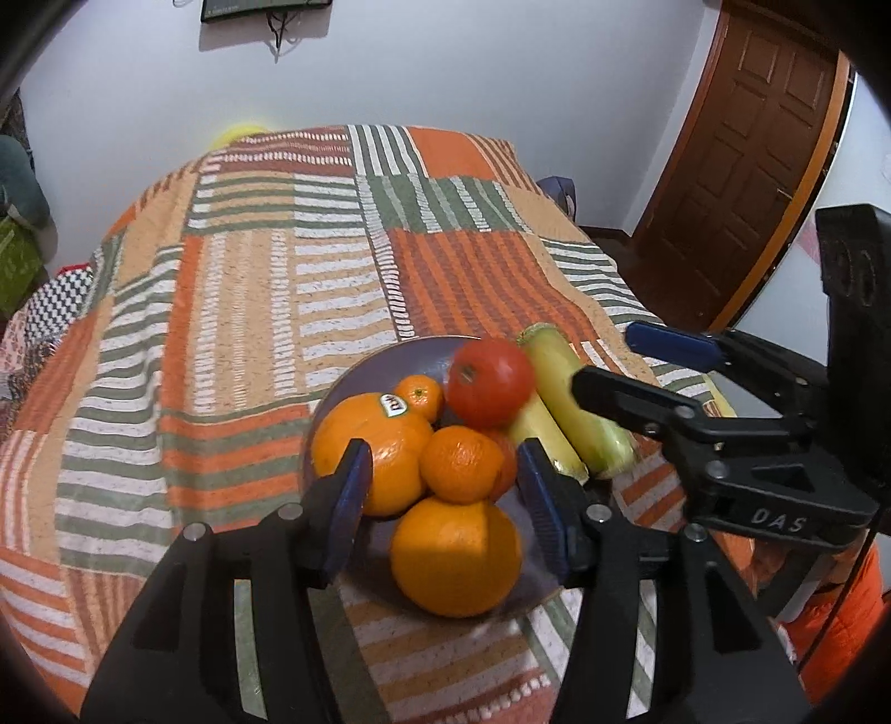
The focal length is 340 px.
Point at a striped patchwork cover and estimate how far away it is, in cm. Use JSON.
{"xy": [250, 312], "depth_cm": 25.0}
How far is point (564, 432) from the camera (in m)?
0.201
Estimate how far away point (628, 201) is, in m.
1.788
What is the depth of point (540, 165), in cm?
137.0
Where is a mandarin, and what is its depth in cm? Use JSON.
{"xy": [461, 463], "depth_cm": 14.1}
